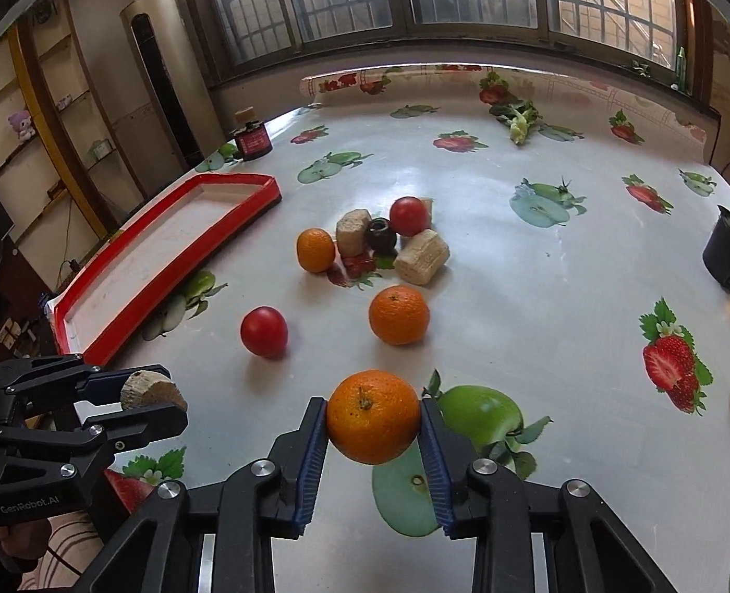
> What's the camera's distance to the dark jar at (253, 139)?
Maybe 47.5 cm.
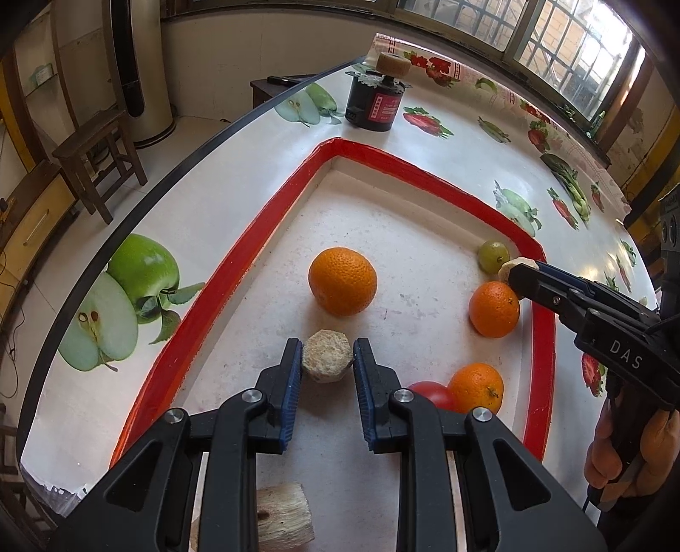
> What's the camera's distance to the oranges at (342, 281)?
Maybe 12.1 cm.
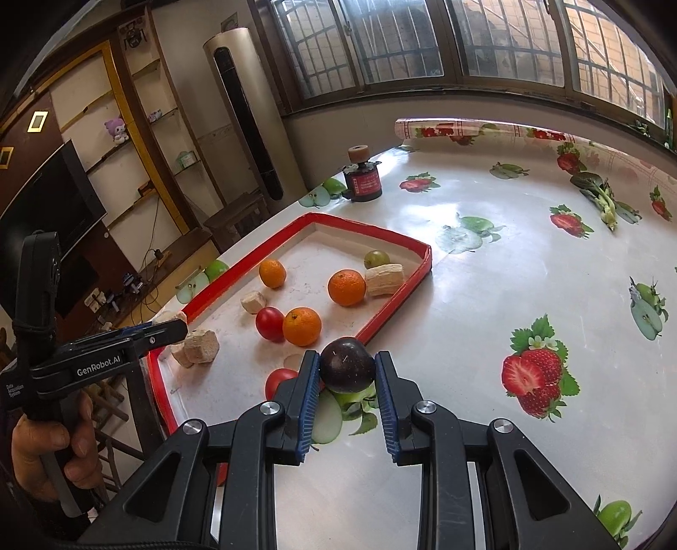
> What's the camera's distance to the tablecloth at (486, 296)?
Maybe 22.5 cm.
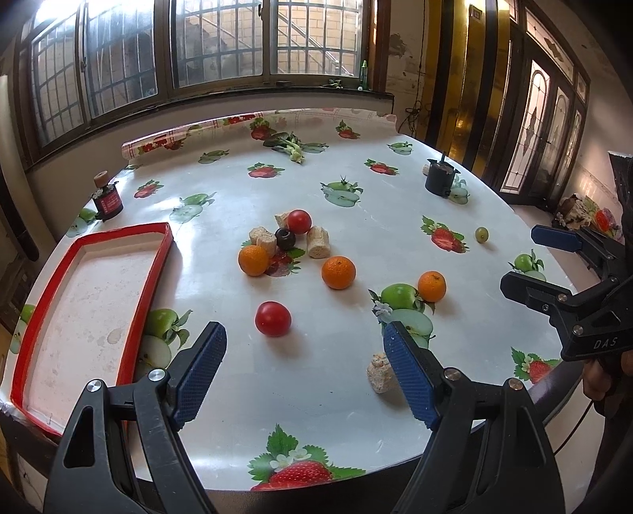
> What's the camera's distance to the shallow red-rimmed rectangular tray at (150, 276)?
Maybe 23.1 cm.
